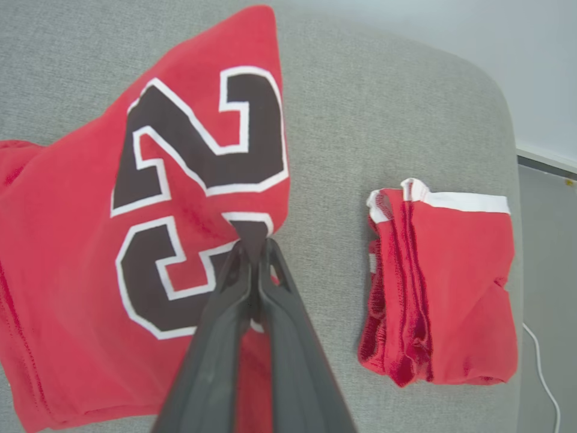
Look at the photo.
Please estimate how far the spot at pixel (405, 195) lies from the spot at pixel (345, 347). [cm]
13.1

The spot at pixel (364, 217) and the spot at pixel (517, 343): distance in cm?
17.4

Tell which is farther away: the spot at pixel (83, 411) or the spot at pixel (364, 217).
spot at pixel (364, 217)

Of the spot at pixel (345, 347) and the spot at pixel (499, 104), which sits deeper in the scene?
spot at pixel (499, 104)

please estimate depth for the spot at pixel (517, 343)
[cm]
26.1

